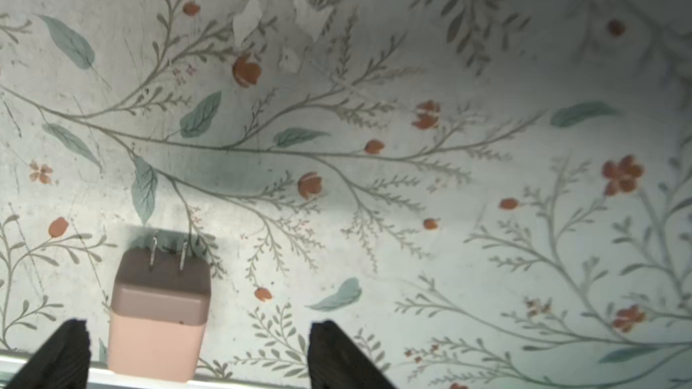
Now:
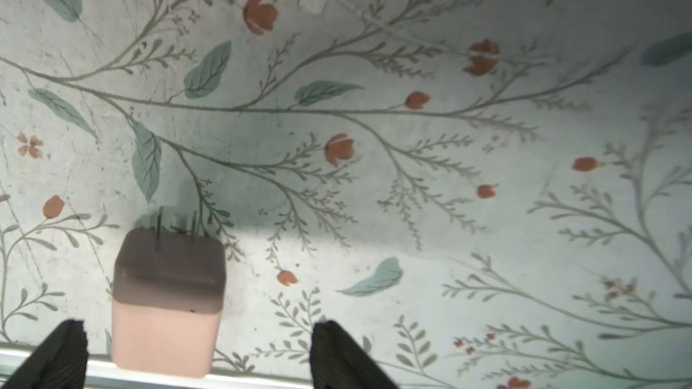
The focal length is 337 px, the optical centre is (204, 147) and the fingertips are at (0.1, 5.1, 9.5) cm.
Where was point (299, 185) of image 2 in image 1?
[275, 214]
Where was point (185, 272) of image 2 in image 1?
[175, 288]
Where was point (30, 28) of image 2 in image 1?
[48, 72]
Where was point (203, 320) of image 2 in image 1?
[190, 331]
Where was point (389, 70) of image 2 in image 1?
[352, 121]
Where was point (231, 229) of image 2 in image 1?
[215, 250]
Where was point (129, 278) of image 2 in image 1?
[127, 292]
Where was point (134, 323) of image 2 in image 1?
[128, 332]
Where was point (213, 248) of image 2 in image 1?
[200, 267]
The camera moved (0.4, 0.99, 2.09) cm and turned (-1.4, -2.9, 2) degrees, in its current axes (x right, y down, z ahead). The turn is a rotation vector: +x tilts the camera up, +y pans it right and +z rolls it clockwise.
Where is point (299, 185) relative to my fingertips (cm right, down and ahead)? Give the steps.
In image 1: (275, 214)
Lens distortion: small, but non-square pixels can throw off triangulation
Estimated depth ≈ 13.7 cm
Right of the camera = (x − centre x) × depth ÷ focal length = (299 − 204) × 13.7 ÷ 337 = 3.9 cm
Down from the camera = (y − centre y) × depth ÷ focal length = (185 − 147) × 13.7 ÷ 337 = 1.5 cm
From the fingertips = (right, down, depth) − fingertips = (3.9, 1.5, 13.7) − (0.1, 5.1, 9.5) = (3.8, -3.6, 4.2) cm
Between the fingers? no
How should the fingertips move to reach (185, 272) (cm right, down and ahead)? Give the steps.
In image 1: (175, 288)
Lens distortion: small
Without the rotation = (175, 288) rotated by (1.4, 2.9, -2) degrees = (197, 279)
Parallax in x = 197 − 185 = 12 px
Pixels from centre = 197 − 204 = -7 px
Depth = (focal length × move right − pixels from centre × move ahead) ÷ parallax = (337 × 0.4 − (-7) × 2.09) ÷ 12 = (134.8 − (-14.63)) ÷ 12 = 149.43 ÷ 12 = 12.5 cm
Right of the camera ≈ -0.7 cm
Down from the camera ≈ 4.4 cm
From the fingertips = (right, down, depth) − fingertips = (-0.7, 4.4, 12.5) − (0.1, 5.1, 9.5) = (-0.8, -0.7, 3.0) cm
Between the fingers? no
